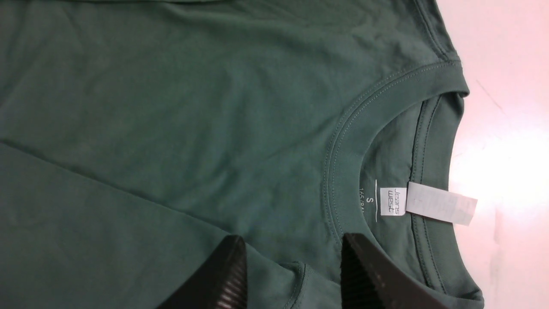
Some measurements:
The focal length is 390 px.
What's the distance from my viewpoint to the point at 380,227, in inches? 11.1
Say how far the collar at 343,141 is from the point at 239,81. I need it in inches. 3.4
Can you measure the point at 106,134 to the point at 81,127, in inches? 0.7
